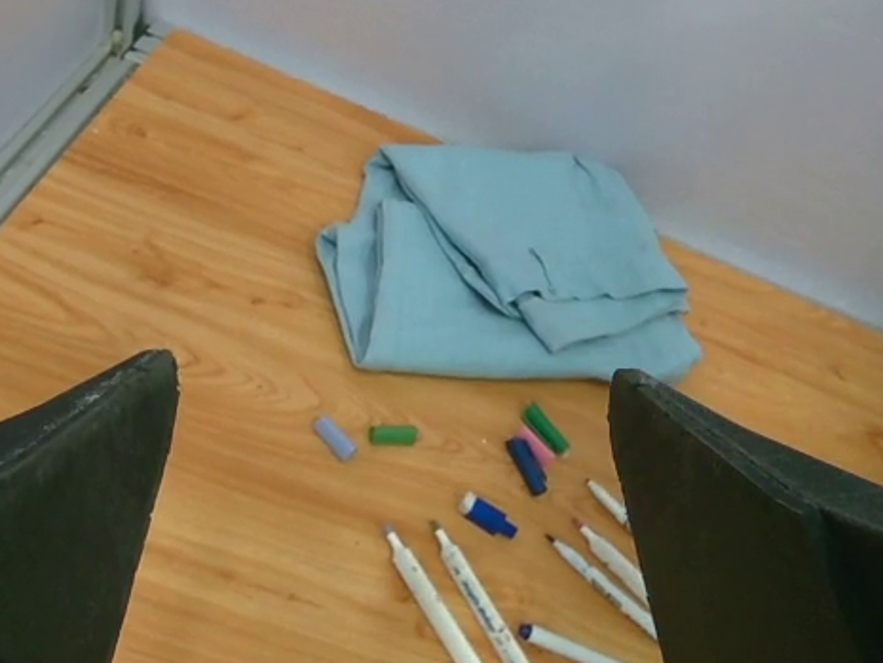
Q1. Along the approach vector, what's the offset from the TCP to the cloth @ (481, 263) (metres)?
A1. approximately 0.30 meters

Q2. tcp to the green marker @ (536, 415) along the approach axis, how far
Use metres.
A2. approximately 0.19 meters

Q3. teleop check: sideways distance from claw to the green marker @ (536, 415) (metres)?
A3. 0.10 meters to the right

Q4. In the photo, does the cloth appear to the left of the hand? Return a boolean.
A4. false

